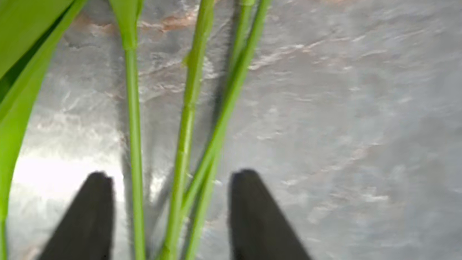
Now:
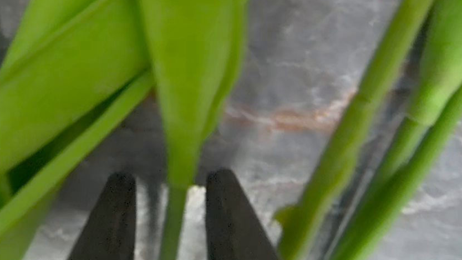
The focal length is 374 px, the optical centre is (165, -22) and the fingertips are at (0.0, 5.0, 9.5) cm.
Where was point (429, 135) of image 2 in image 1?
[256, 16]
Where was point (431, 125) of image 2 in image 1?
[255, 7]
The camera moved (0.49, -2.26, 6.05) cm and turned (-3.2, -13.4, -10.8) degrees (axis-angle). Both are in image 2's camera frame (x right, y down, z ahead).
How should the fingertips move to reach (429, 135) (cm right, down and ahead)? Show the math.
In image 1: (256, 16)
Lens distortion: small
Without the rotation = (256, 16) rotated by (3.2, 13.4, 10.8) degrees = (347, 24)
Parallax in y = 24 − 135 = -111 px
Pixels from centre = 24 − (-22) = 46 px
Depth = (focal length × move down − pixels from centre × move ahead) ÷ parallax = (374 × (-2.26) − 46 × 6.05) ÷ (-111) = (-845.24 − 278.3) ÷ (-111) = -1123.54 ÷ (-111) = 10.1 cm
Right of the camera ≈ 7.2 cm
Down from the camera ≈ 4.0 cm
From the fingertips = (right, down, depth) − fingertips = (7.2, 4.0, 10.1) − (0.0, 5.0, 9.5) = (7.2, -1.0, 0.6) cm
Between the fingers? no
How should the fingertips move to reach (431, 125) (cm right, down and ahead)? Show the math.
In image 1: (255, 7)
Lens distortion: small
Without the rotation = (255, 7) rotated by (3.2, 13.4, 10.8) degrees = (348, 14)
Parallax in y = 14 − 125 = -111 px
Pixels from centre = 14 − (-22) = 36 px
Depth = (focal length × move down − pixels from centre × move ahead) ÷ parallax = (374 × (-2.26) − 36 × 6.05) ÷ (-111) = (-845.24 − 217.8) ÷ (-111) = -1063.04 ÷ (-111) = 9.6 cm
Right of the camera ≈ 6.8 cm
Down from the camera ≈ 3.5 cm
From the fingertips = (right, down, depth) − fingertips = (6.8, 3.5, 9.6) − (0.0, 5.0, 9.5) = (6.8, -1.5, 0.1) cm
Between the fingers? no
